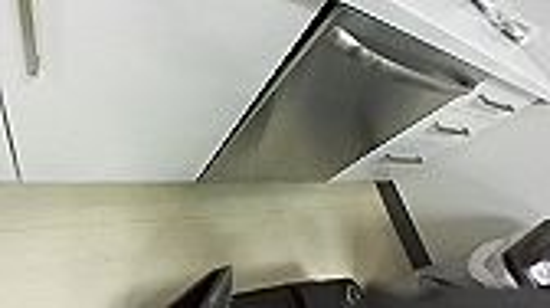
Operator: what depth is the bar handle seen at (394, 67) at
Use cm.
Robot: around 58.0 cm
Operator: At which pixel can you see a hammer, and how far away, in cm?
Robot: not in this picture
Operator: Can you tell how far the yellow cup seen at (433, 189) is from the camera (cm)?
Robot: not in view
